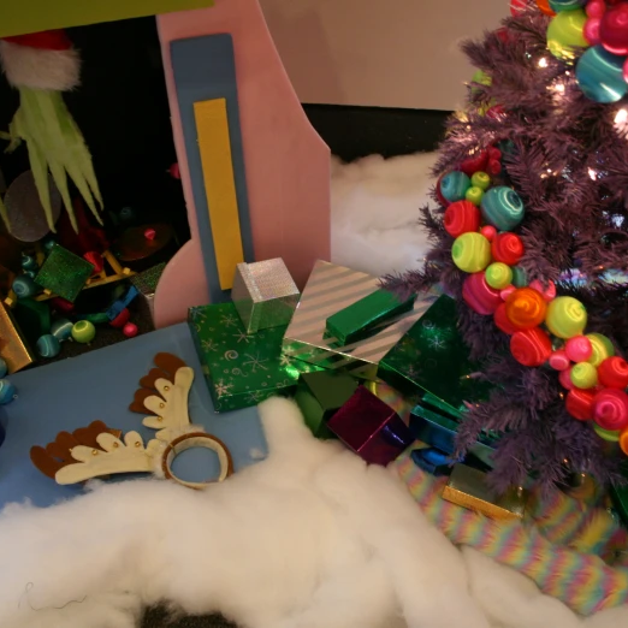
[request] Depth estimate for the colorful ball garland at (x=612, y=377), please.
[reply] 187 cm
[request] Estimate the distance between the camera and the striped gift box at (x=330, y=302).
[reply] 241 cm
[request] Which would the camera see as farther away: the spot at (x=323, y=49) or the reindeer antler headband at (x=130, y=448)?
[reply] the spot at (x=323, y=49)
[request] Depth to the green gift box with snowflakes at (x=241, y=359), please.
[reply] 235 cm
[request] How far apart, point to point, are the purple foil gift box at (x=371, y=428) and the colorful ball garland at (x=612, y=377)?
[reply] 54 cm
